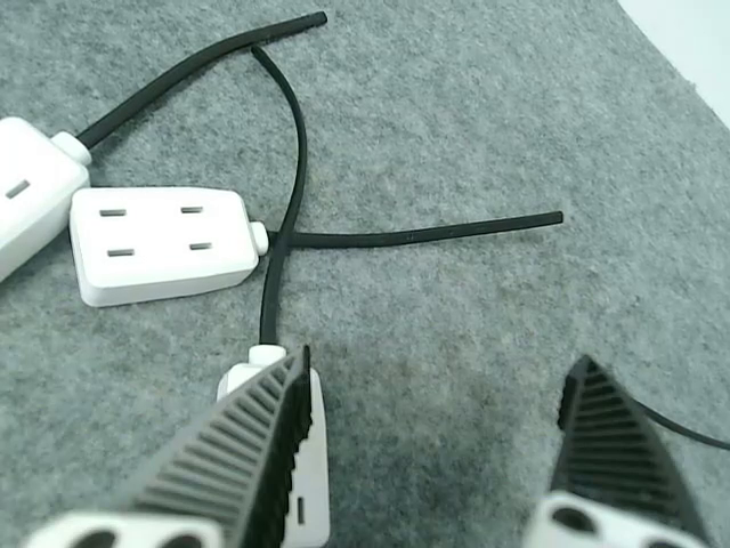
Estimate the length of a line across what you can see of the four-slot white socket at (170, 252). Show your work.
Real size: about 3.3 cm
Endpoints: (164, 187), (175, 297)
Size in pixels = sqrt((175 - 164)^2 + (297 - 187)^2) = 111 px
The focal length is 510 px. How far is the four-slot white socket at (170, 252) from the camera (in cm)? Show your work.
Distance = focal length * real size / size in pixels = 510 * 3.3 / 111 = 15.2 cm
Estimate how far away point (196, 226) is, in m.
0.153
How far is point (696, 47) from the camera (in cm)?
36.1
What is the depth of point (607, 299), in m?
0.252
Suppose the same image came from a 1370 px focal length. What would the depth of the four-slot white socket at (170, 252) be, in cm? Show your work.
Distance = focal length * real size / size in pixels = 1370 * 3.3 / 111 = 40.7 cm
